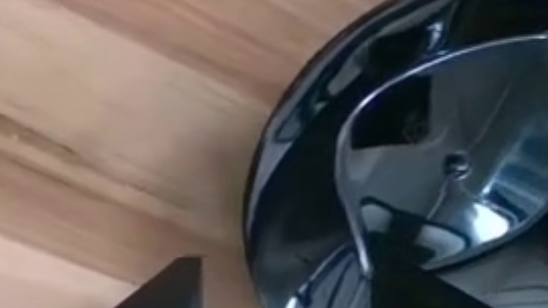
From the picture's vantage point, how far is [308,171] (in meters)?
0.106

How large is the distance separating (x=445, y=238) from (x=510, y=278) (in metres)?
0.015

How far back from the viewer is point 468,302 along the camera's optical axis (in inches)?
3.42

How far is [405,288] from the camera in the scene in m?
0.091

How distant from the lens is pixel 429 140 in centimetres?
10.8

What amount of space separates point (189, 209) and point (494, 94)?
0.058m

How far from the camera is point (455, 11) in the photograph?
10.0cm

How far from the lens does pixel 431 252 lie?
4.54 inches

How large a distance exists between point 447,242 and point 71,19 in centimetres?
7.4

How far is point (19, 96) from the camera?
0.362 ft

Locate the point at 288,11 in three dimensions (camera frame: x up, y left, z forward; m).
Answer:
(0.025, -0.002, 0.115)

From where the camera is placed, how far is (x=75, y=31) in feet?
0.356

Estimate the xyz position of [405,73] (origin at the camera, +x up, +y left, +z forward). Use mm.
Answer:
(12, -20, 102)

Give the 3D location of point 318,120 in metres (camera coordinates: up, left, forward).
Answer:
(0.005, -0.007, 0.103)

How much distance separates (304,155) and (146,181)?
0.108ft

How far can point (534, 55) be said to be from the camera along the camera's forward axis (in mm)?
105

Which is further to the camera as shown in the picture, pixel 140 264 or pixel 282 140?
pixel 140 264

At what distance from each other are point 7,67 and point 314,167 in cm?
5.4

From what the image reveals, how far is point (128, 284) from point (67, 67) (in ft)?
0.146
